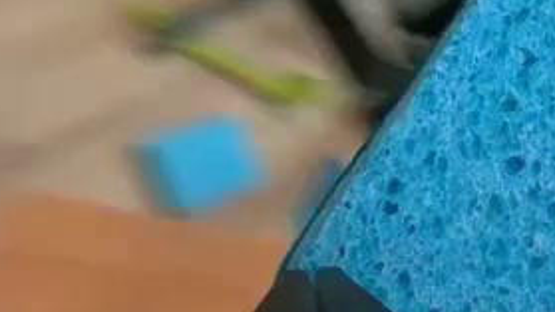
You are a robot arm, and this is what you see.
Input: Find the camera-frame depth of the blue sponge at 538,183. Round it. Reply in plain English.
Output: In camera coordinates, the blue sponge at 538,183 has a depth of 5 in.
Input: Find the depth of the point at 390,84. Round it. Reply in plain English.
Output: In camera coordinates, the point at 390,84 has a depth of 30 in.
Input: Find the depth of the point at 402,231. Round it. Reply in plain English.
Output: In camera coordinates, the point at 402,231 has a depth of 5 in.
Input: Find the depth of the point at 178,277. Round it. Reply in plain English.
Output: In camera coordinates, the point at 178,277 has a depth of 18 in.
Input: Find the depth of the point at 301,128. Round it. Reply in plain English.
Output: In camera coordinates, the point at 301,128 has a depth of 25 in.
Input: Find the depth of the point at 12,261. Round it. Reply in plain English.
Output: In camera coordinates, the point at 12,261 has a depth of 15 in.
